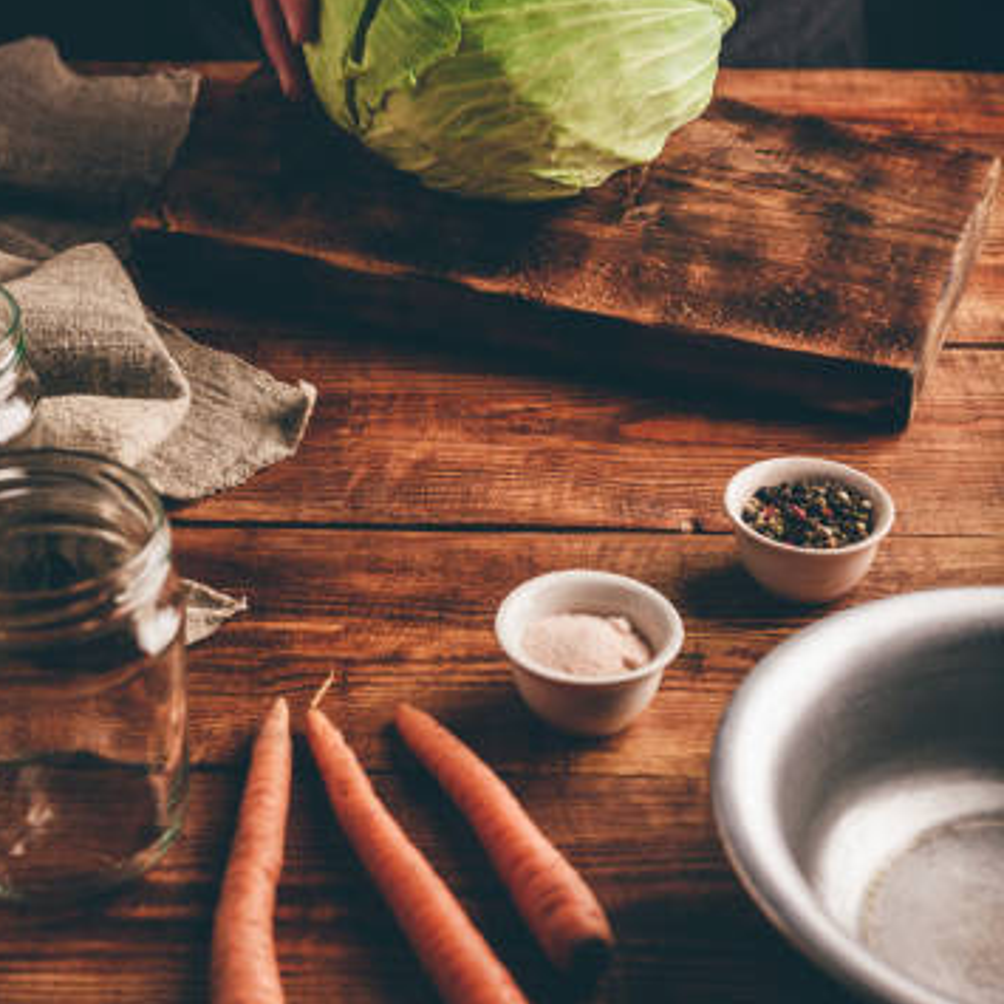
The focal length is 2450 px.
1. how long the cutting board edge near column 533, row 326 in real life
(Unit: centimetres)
34.7
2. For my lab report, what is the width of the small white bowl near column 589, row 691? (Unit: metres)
0.062
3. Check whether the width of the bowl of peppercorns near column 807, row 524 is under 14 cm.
Yes
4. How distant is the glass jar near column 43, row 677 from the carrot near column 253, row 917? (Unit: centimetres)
10.1
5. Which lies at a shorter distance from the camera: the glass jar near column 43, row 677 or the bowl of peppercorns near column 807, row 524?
glass jar
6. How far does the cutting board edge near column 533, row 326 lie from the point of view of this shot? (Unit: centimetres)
107.8
